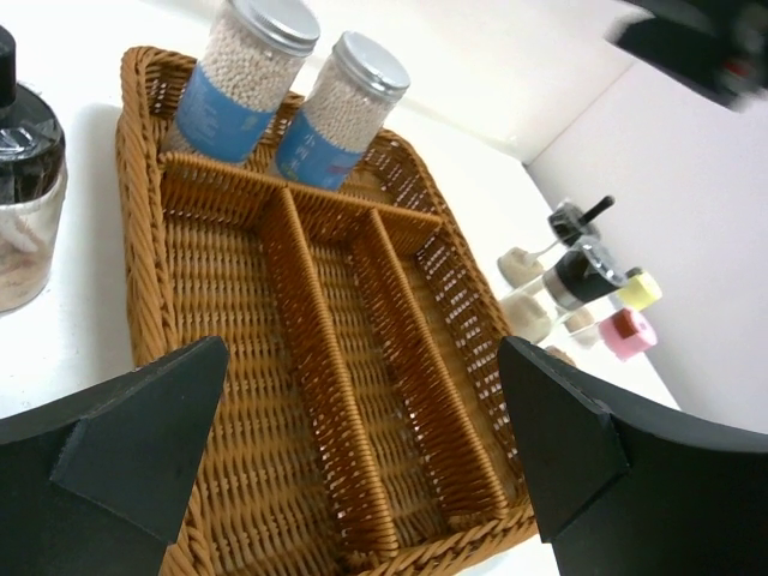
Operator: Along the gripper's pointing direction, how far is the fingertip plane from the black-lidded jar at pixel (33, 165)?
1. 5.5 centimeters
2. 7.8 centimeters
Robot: 2.
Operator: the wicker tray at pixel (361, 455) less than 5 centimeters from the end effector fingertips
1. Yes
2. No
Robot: 2.
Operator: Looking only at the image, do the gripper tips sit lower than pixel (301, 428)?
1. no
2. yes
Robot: 1.
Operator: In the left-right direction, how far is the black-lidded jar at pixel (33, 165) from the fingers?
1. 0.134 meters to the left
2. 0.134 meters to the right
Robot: 1.
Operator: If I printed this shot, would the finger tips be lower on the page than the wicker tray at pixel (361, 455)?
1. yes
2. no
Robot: 2.
